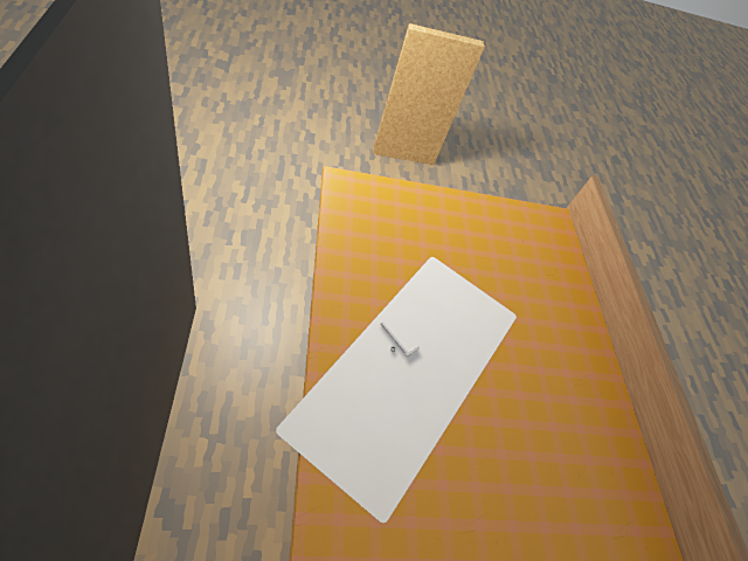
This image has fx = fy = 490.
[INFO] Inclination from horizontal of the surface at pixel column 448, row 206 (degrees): 0
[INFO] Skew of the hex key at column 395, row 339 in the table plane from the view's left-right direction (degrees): 51
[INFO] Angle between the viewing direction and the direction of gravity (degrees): 38
